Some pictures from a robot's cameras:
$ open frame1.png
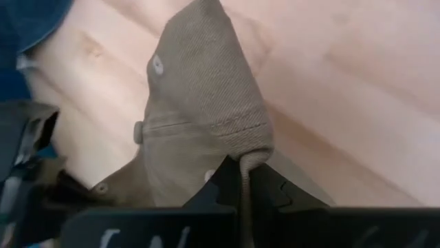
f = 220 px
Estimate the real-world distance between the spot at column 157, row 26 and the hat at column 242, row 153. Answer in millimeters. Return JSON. {"result_mm": 175}
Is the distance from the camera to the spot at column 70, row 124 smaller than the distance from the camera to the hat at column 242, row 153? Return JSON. {"result": false}
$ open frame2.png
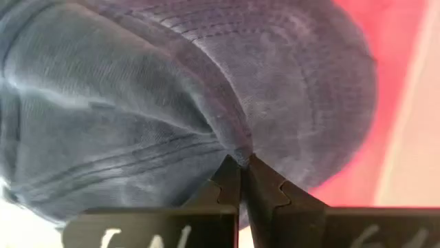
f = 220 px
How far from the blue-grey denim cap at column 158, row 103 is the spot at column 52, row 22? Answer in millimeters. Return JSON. {"result_mm": 61}
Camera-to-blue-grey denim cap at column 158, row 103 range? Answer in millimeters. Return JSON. {"result_mm": 102}
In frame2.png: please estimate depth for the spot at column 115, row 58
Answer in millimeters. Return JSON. {"result_mm": 100}
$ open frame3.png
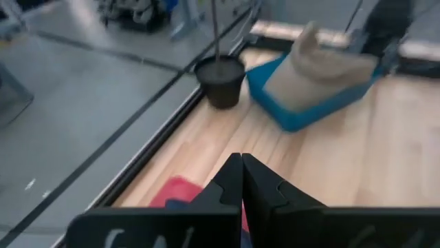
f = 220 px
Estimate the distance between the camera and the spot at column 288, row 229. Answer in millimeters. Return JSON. {"result_mm": 50}
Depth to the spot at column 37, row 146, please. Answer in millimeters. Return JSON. {"result_mm": 1743}
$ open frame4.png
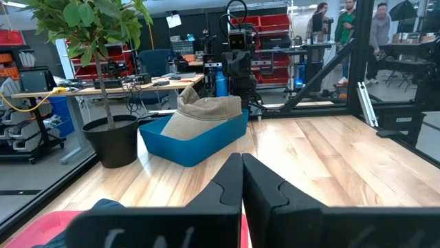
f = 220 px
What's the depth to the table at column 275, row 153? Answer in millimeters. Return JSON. {"result_mm": 531}
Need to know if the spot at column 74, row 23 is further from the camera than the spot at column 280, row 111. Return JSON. {"result": false}
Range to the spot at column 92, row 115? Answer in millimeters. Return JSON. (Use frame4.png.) {"result_mm": 3331}
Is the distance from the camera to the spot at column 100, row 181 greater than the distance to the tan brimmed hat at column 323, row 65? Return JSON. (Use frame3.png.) {"result": true}
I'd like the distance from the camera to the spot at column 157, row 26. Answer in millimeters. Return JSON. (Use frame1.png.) {"result_mm": 215}
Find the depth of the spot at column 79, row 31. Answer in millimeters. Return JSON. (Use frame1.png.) {"result_mm": 264}
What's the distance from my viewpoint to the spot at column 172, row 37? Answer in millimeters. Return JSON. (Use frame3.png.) {"result_mm": 2807}
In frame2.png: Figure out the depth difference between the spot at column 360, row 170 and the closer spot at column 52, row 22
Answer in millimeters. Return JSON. {"result_mm": 54}
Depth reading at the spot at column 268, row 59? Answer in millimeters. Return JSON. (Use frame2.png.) {"result_mm": 112}
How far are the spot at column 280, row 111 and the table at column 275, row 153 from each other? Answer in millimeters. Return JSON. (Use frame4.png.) {"result_mm": 272}
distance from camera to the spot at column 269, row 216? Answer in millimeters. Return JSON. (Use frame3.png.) {"result_mm": 63}
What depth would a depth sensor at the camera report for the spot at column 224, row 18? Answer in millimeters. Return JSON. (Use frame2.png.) {"result_mm": 106}
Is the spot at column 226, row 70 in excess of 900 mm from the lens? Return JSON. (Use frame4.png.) {"result": false}
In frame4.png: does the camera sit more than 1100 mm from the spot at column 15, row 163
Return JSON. {"result": true}
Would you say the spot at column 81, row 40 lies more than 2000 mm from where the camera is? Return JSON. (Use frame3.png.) {"result": true}
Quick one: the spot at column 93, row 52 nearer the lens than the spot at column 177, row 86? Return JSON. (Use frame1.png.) {"result": false}
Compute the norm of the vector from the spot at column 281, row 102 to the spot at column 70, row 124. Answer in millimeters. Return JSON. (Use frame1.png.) {"result_mm": 284}
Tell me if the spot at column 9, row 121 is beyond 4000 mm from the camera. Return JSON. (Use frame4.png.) {"result": false}
